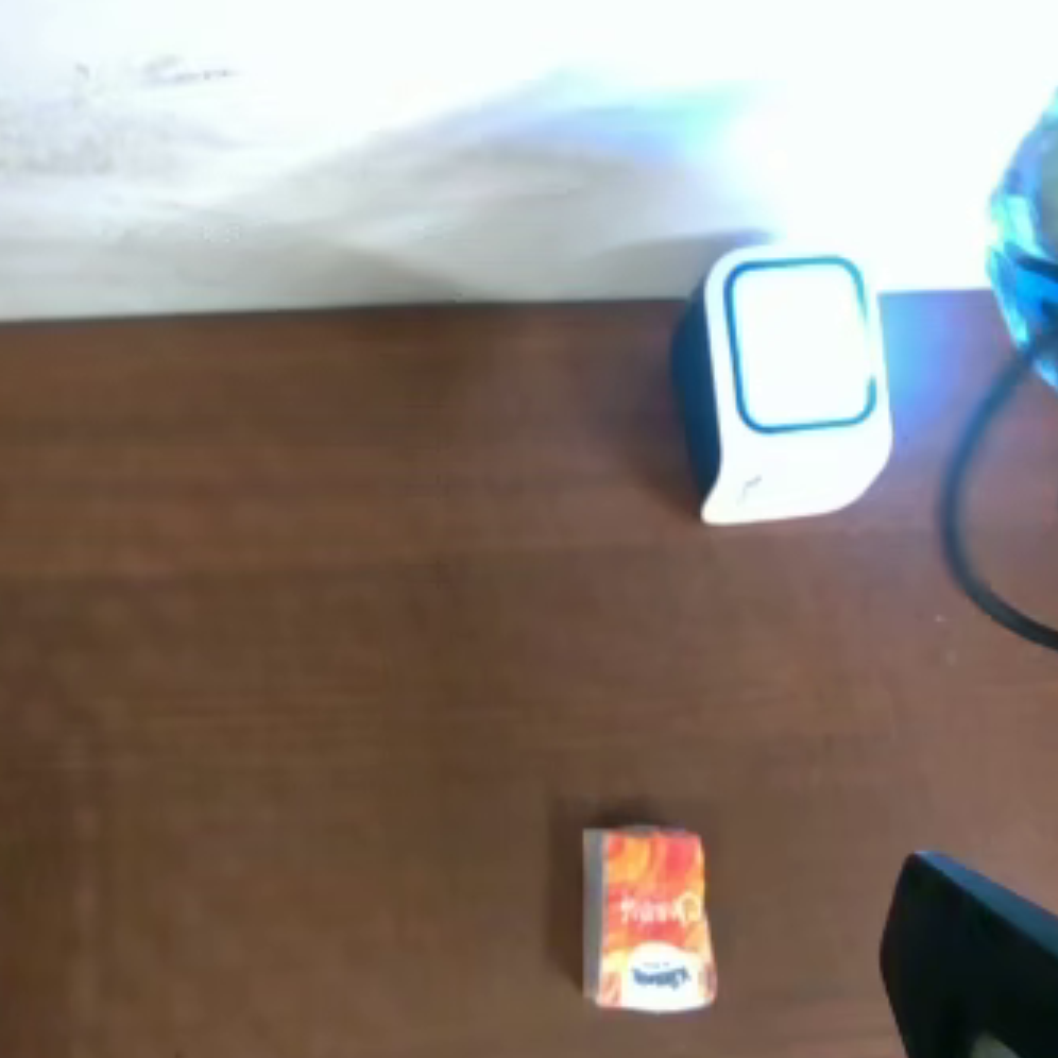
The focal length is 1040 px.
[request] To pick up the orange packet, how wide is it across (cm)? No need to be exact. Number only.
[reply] 5
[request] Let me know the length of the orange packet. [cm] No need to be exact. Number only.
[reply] 8
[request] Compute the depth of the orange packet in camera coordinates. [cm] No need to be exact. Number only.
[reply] 45
